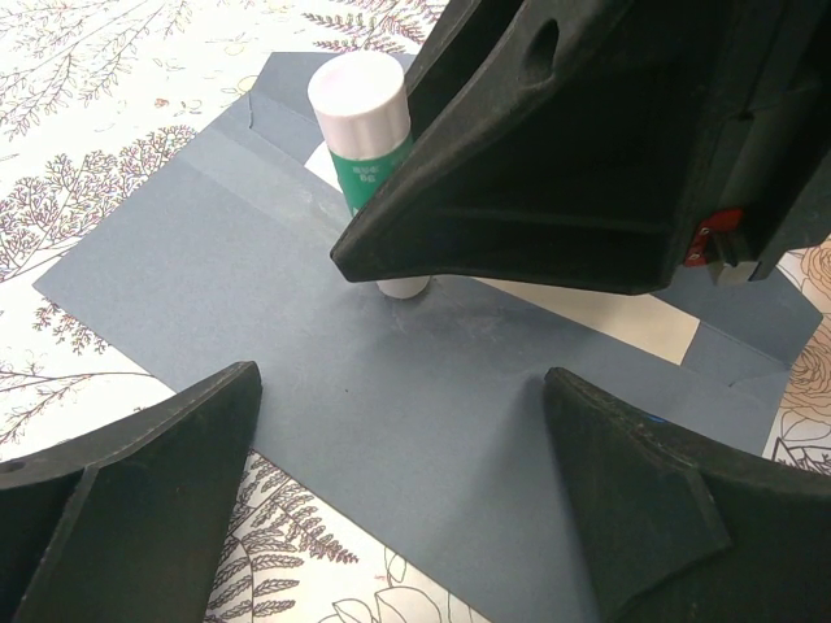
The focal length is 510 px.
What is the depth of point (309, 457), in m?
0.144
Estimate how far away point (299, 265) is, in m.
0.171
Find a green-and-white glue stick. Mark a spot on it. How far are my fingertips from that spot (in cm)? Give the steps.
Where the fingertips would meet: at (400, 378), depth ≈ 14.9 cm
Green-and-white glue stick: at (356, 91), depth ≈ 10.1 cm
Forward = object depth − fingertip depth = 10.1 − 14.9 = -4.8 cm
Right of the fingertips ≈ -0.8 cm
Down from the fingertips ≈ -6.3 cm
Straight-line distance = √(forward² + right² + down²) = √((-4.8)² + (-0.8)² + (-6.3)²) = 8.0 cm
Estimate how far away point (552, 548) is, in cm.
13.4
